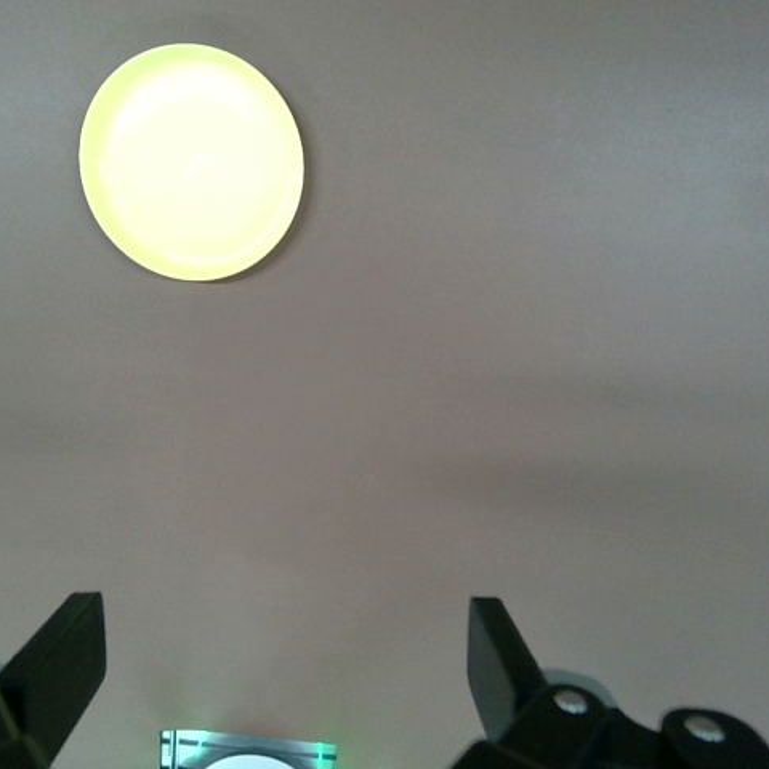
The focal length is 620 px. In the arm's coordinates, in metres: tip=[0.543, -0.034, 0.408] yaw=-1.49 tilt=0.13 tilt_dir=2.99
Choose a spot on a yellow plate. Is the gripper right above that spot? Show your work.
Yellow plate: at (193, 161)
Where the gripper would land: (330, 346)
Offset right in the image ≈ -0.113 m
Offset up in the image ≈ 0.160 m
Image right, in the arm's axes = (cos(yaw), sin(yaw)) = (cos(-1.49), sin(-1.49)) = (0.081, -0.997)
Image up, in the arm's axes = (-sin(yaw), cos(yaw)) = (0.997, 0.081)
Move = offset right × image right + offset up × image up = -0.113 × (0.081, -0.997) + 0.160 × (0.997, 0.081) = (0.150, 0.126) m
New position = tip + move = (0.543, -0.034) + (0.150, 0.126) = (0.693, 0.092) m
Length of the move = √(0.150² + 0.126²) = 0.196 m
Lined up (within 0.02 m)? 0.196 ≥ 0.02, so no
